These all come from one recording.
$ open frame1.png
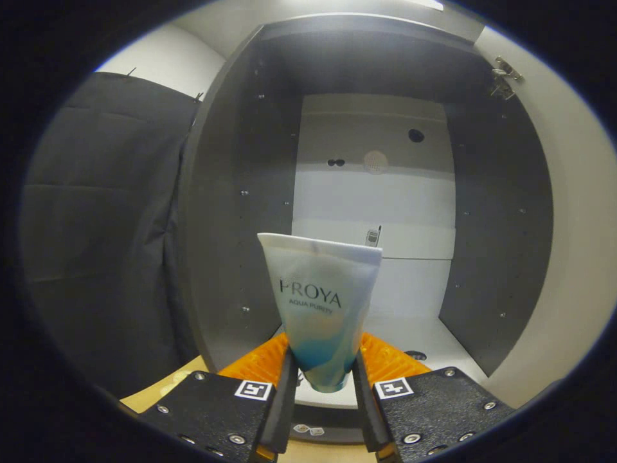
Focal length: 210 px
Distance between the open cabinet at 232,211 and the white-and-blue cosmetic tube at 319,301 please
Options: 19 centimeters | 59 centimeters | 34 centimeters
19 centimeters
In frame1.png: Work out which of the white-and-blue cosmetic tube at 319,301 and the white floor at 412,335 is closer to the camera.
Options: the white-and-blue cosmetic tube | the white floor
the white-and-blue cosmetic tube
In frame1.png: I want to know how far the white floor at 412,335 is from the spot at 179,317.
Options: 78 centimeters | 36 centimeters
78 centimeters
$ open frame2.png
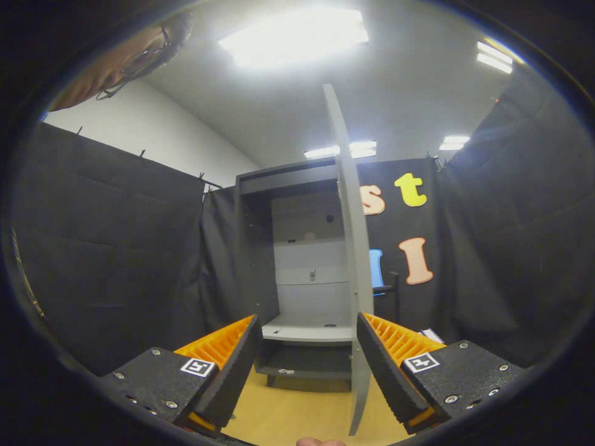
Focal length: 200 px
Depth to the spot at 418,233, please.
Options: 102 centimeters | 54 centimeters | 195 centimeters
102 centimeters
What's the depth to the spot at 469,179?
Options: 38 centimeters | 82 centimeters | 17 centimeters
82 centimeters
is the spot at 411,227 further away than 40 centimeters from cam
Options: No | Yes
Yes
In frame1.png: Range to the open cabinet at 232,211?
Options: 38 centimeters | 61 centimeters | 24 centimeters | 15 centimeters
24 centimeters
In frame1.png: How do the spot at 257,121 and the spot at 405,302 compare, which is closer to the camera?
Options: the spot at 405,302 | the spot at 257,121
the spot at 257,121
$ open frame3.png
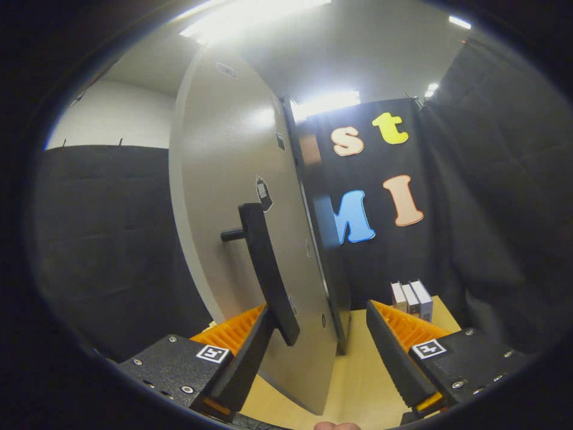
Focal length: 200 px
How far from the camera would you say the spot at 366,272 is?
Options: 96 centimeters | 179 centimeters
96 centimeters
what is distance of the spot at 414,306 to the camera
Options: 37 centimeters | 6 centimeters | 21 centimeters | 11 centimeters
37 centimeters
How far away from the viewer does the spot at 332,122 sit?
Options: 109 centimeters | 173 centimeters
109 centimeters
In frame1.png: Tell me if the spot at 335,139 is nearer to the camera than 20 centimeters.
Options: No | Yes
No
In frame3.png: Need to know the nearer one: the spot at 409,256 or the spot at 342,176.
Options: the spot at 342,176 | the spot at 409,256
the spot at 409,256
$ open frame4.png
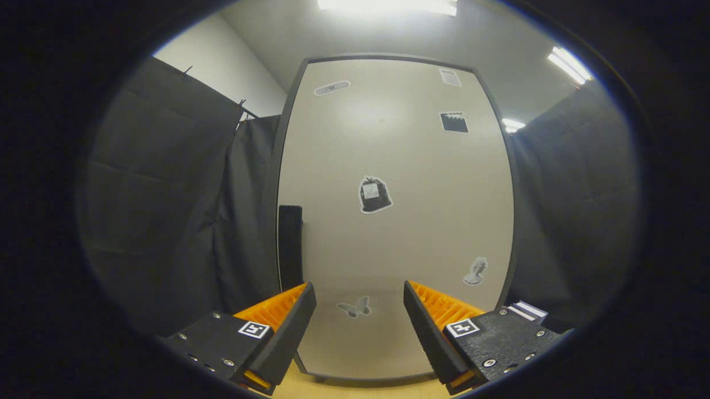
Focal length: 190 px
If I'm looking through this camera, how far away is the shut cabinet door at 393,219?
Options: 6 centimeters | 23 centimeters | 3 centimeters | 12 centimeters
23 centimeters
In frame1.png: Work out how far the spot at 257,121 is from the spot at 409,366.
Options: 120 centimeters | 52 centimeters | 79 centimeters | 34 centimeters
34 centimeters
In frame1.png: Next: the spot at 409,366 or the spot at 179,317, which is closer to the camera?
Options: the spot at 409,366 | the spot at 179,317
the spot at 409,366
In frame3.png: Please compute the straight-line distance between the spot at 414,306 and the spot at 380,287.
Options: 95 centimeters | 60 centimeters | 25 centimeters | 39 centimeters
60 centimeters
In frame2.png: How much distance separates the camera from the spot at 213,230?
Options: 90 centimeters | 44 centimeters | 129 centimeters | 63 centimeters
129 centimeters
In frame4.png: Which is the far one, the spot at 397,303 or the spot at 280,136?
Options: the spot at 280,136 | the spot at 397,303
the spot at 280,136
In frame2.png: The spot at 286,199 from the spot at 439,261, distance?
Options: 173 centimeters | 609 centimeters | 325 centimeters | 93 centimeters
93 centimeters
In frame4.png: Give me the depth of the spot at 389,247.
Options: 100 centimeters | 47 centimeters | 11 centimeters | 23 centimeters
23 centimeters
